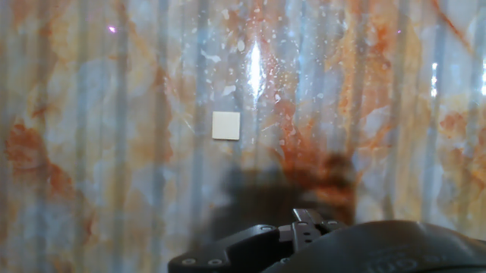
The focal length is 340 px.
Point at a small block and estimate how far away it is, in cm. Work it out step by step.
Location: (225, 120)
Endpoints: (225, 111), (225, 139)
Apparent size = 139 − 111 = 28 px
Real size ≈ 3.0 cm
Distance from the camera = focal length × real size ÷ apparent size = 340 × 3.0 ÷ 28 = 36.4 cm
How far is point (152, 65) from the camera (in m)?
0.40
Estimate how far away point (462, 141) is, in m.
0.41
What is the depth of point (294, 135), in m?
0.40
